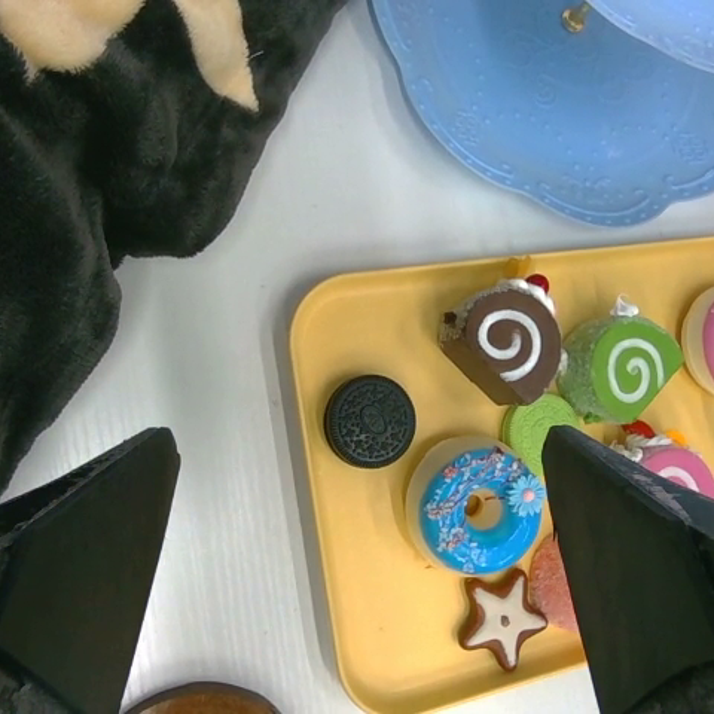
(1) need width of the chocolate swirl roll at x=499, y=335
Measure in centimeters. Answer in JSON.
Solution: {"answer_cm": 5.3}
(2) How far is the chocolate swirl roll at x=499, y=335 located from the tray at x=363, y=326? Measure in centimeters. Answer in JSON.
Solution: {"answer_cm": 6.9}
